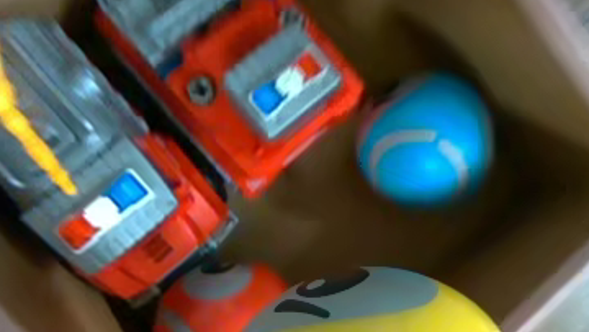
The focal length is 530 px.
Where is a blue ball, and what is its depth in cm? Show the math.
Location: (426, 136)
Edges: (382, 193), (480, 95)
Size in pixels = sqrt((480 - 382)^2 + (193 - 95)^2) = 139 px
Actual size ≈ 5.6 cm
Distance from the camera = focal length * actual size / size in pixels = 530 * 5.6 / 139 = 21.4 cm
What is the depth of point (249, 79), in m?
0.17
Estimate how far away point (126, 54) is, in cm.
19.5
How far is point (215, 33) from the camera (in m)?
0.18
